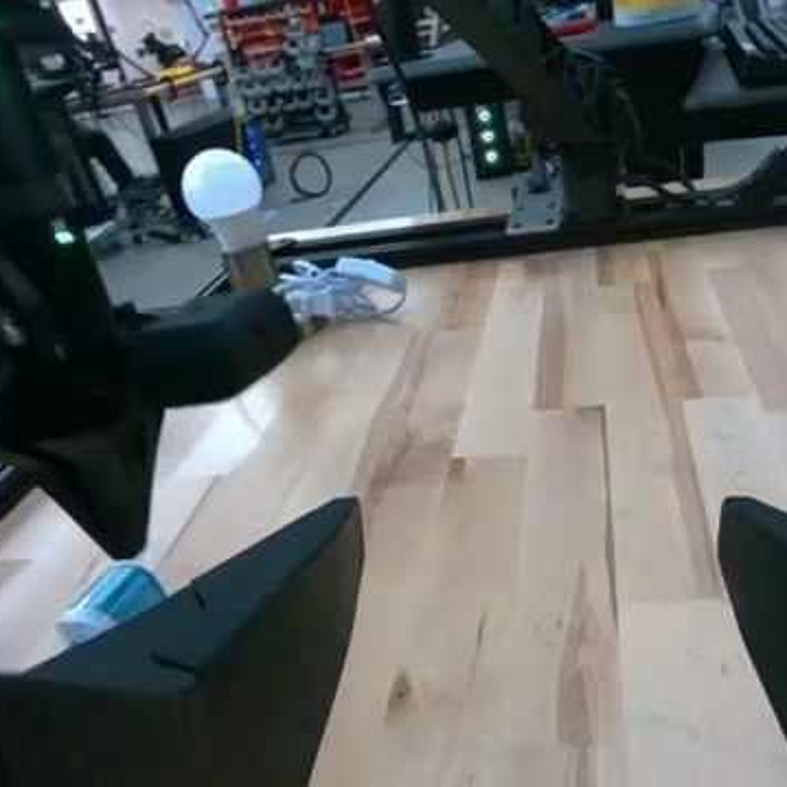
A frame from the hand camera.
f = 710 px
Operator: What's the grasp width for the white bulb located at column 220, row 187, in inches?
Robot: 2.1
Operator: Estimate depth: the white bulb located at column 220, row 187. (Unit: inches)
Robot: 21.0
